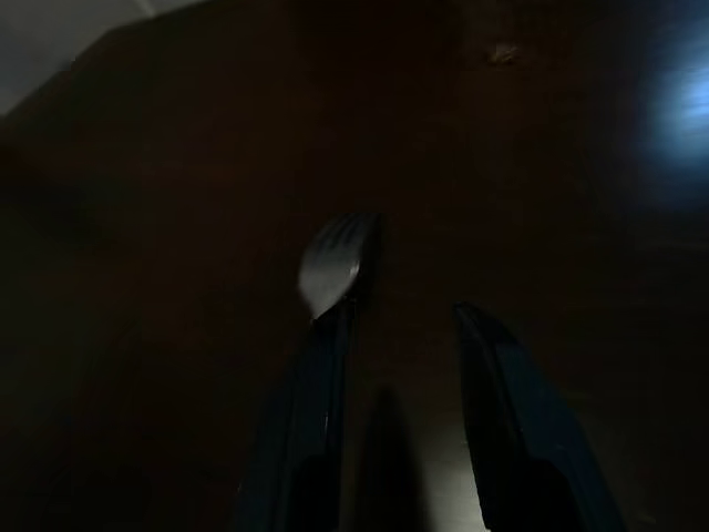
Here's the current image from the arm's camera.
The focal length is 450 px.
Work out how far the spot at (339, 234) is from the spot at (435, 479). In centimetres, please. 8.3 cm
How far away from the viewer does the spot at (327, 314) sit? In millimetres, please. 99 mm or so.
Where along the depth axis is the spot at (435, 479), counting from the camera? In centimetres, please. The depth is 12.1 cm.
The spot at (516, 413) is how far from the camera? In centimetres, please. I'd estimate 7.2 cm.
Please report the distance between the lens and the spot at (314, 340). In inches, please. Close to 3.5 in.
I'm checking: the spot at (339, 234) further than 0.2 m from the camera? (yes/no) no
